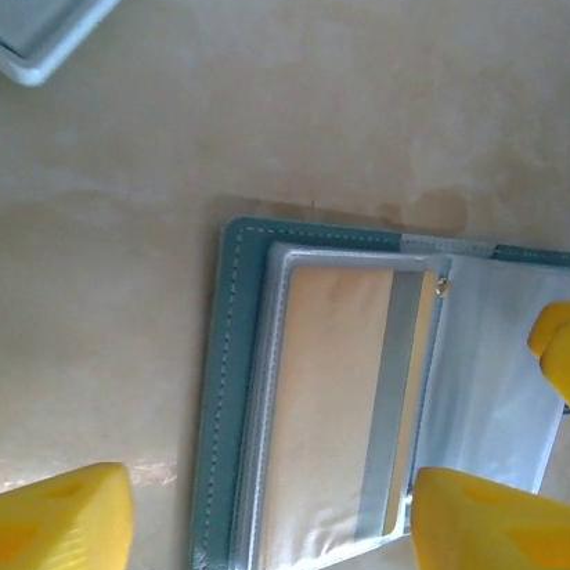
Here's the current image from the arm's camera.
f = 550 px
- Work out how far left or right the card holder at (x=210, y=429) is from the claw.
- left 15 mm
